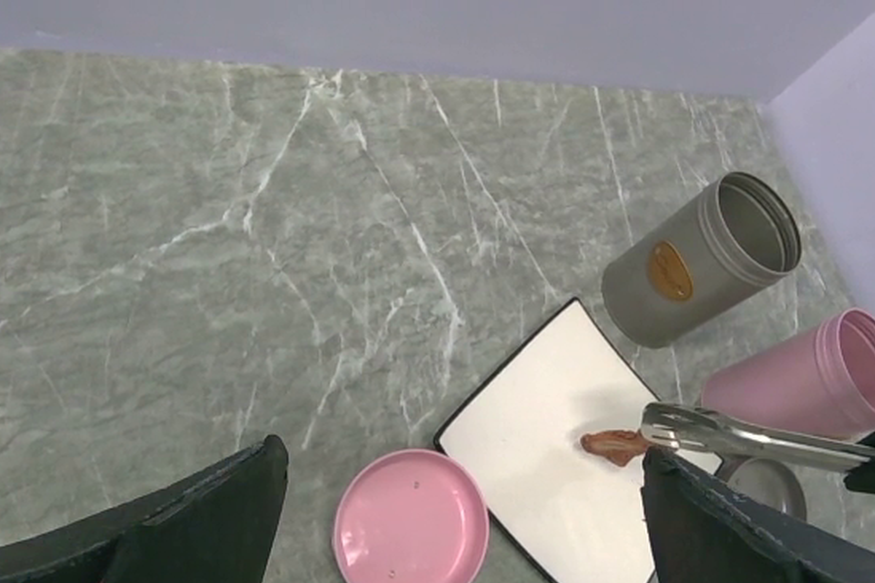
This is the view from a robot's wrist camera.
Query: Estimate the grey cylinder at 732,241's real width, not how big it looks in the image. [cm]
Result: Around 9.7cm across.
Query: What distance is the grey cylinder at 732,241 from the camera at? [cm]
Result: Looks like 50.2cm.
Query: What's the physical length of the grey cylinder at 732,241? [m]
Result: Roughly 0.185m.
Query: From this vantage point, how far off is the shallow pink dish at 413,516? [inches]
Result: 17.7in or so.
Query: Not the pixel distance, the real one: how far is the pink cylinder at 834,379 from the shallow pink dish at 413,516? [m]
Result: Looks like 0.366m.
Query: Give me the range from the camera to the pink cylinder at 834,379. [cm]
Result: Depth: 52.1cm.
